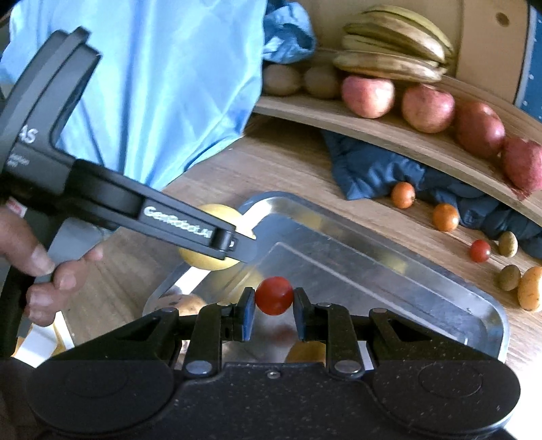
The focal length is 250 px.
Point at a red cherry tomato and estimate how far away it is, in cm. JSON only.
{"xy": [274, 295], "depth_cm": 13.5}
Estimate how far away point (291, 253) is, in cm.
23.8
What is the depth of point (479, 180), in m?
0.19
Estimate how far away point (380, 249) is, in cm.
21.9
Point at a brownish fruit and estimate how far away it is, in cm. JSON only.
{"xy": [184, 303], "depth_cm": 17.0}
